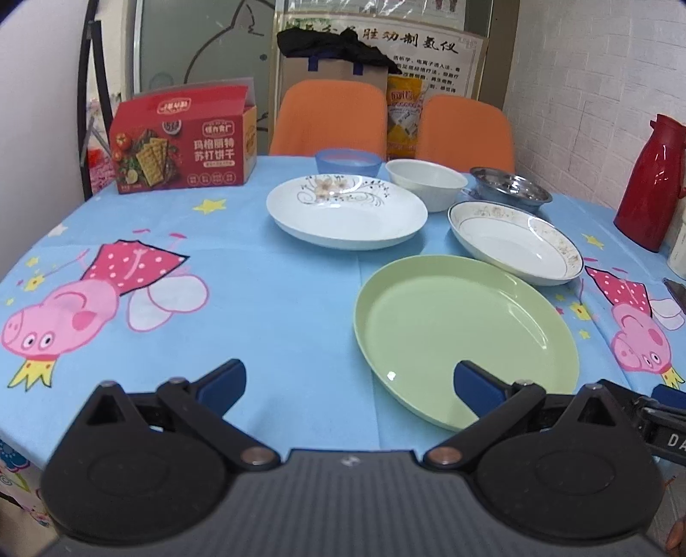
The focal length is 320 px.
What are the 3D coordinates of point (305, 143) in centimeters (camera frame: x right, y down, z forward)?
(-14.8, -43.8, 91.1)

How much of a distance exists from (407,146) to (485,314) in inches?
46.37

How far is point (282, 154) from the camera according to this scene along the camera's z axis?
3.013 ft

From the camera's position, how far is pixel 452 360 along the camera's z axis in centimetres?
21.3

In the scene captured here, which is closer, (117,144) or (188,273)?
(188,273)

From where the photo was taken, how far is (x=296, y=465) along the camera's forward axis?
0.184ft

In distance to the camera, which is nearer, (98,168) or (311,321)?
(311,321)

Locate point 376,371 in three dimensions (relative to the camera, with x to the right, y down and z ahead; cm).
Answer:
(1.3, 5.0, 18.2)

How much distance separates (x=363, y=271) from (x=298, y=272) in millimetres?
59

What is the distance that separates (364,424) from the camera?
0.561ft

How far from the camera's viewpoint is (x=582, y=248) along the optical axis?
39.4cm

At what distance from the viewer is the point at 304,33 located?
959 mm

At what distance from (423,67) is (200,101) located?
1178 mm

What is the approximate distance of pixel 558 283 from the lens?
0.270 metres

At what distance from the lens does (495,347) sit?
224mm

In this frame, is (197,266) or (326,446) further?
(197,266)

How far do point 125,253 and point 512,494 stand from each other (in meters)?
0.361

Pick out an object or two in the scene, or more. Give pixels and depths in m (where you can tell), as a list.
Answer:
- red cracker box (182, 144): 0.379 m
- steel bowl (510, 189)
- white gold-rimmed plate (515, 242): 0.366 m
- white flower-patterned plate (347, 212): 0.383 m
- blue cartoon tablecloth (257, 300): 0.244 m
- white bowl (427, 180)
